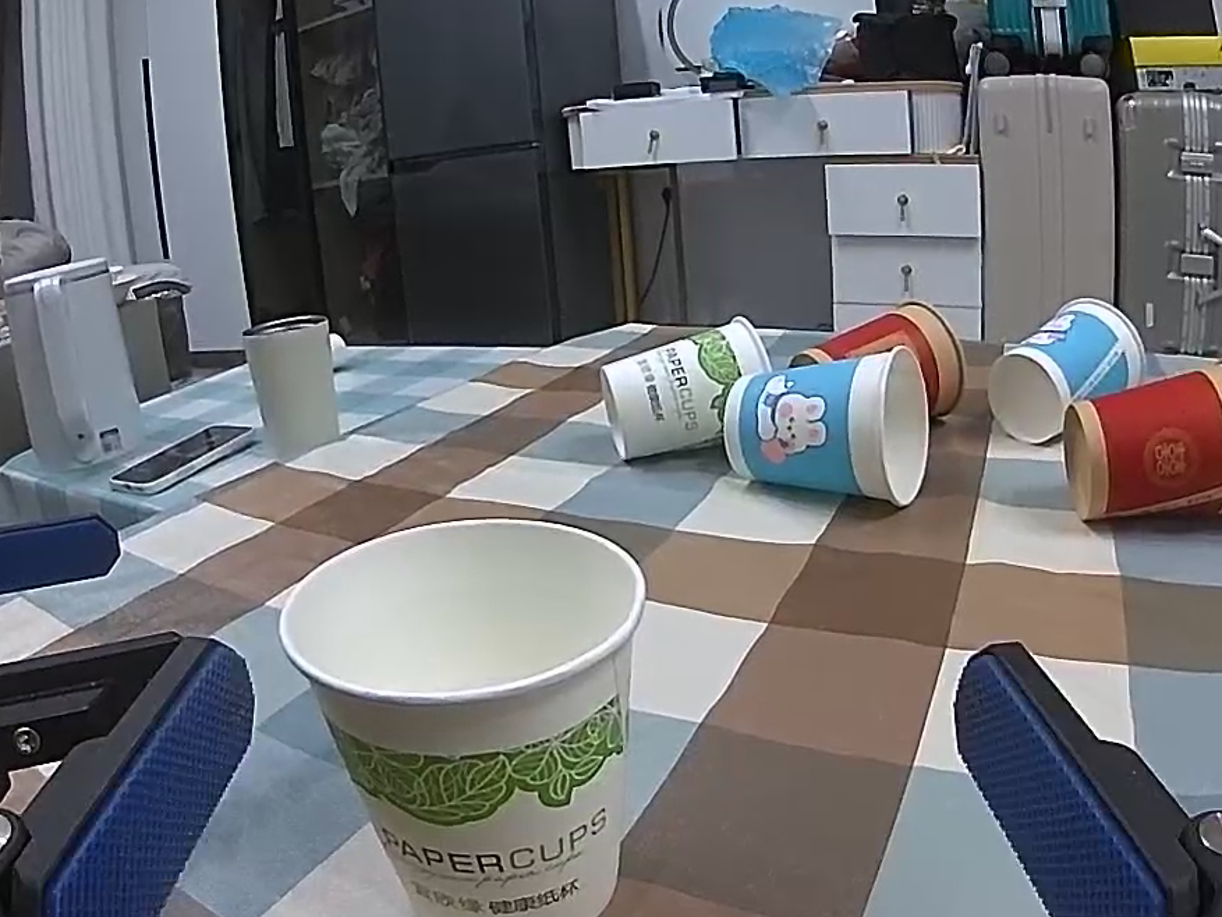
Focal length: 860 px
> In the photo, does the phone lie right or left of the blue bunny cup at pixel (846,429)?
left
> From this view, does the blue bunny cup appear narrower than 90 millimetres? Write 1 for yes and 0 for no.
1
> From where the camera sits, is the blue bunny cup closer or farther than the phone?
closer
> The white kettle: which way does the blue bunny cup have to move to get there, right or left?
left
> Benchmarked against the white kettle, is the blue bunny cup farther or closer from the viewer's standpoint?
closer
